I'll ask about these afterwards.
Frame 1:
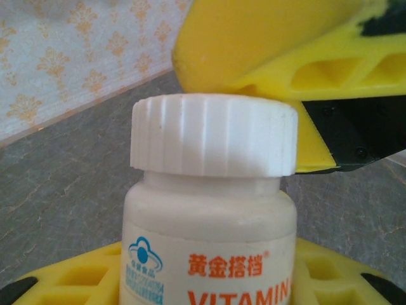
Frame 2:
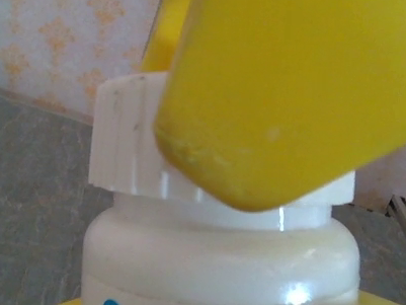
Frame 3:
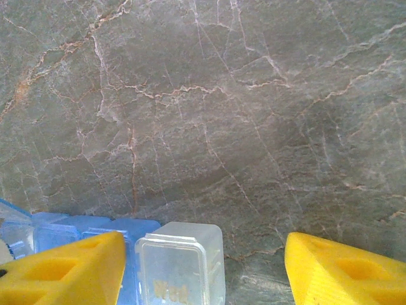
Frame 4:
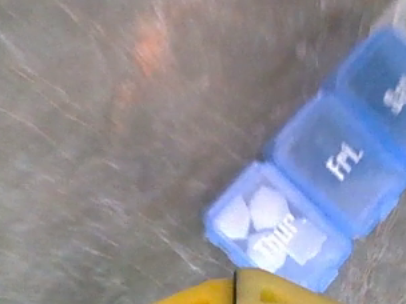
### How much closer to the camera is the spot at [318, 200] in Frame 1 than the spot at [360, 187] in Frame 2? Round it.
24 cm.

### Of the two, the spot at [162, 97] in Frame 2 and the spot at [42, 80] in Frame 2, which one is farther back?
The spot at [42, 80] in Frame 2.

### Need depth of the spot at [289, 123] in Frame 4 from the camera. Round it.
16 cm.

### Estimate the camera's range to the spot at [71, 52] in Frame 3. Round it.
13 cm.

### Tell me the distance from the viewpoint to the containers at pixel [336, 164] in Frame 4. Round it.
16 cm.

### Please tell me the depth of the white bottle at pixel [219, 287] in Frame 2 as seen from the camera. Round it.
5 cm.

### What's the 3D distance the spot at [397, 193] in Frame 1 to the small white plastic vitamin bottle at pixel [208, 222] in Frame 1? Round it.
55 cm.

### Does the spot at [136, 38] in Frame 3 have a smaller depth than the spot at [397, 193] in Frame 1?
Yes.

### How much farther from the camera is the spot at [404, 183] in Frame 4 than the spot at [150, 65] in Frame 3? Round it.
5 cm.

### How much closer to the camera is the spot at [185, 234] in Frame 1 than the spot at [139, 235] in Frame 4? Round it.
12 cm.

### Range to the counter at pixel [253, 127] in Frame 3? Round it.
10 cm.

